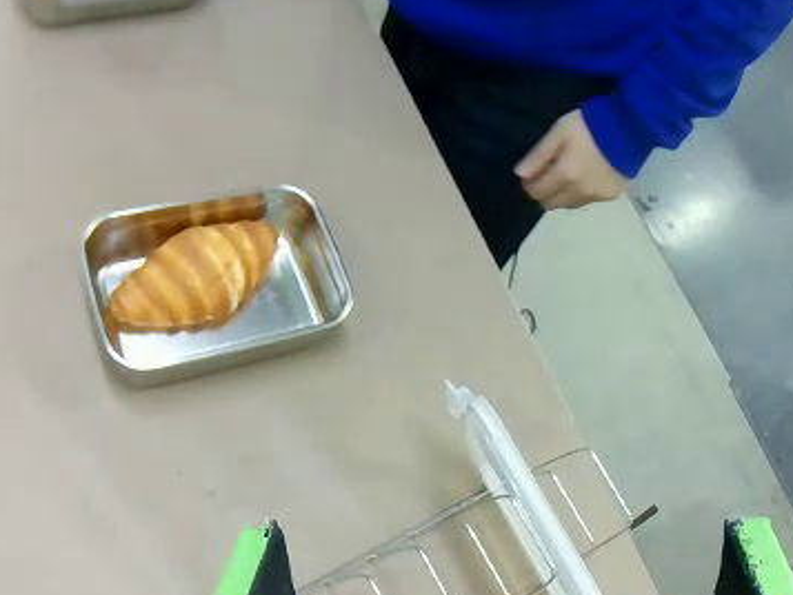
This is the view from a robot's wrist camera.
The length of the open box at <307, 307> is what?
19.5 cm

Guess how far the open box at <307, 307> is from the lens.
63.6 cm

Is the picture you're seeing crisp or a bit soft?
A bit soft and blurry.

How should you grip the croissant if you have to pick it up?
Gently, without squeezing hard.

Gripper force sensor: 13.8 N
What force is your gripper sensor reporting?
My gripper force sensor reads 13.8 N.

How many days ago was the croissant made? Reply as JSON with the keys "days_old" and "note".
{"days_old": null, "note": "The photo can't show how old the croissant is."}

